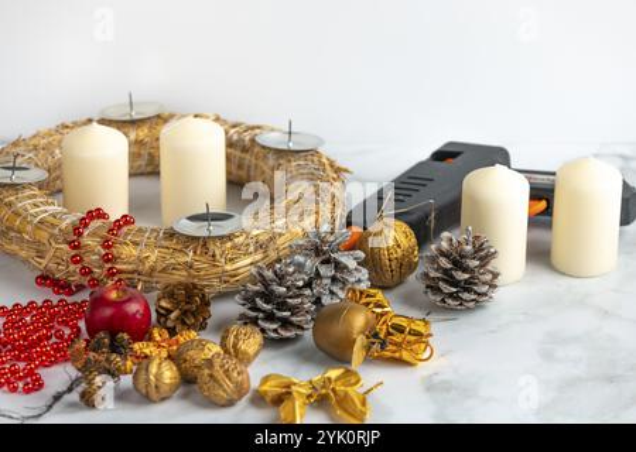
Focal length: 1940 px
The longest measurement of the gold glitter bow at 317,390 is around 0.1 meters.
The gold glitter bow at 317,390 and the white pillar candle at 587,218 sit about 0.3 meters from each other.
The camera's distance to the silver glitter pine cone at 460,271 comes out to 1.6 meters.
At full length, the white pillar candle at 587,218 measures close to 0.1 meters.
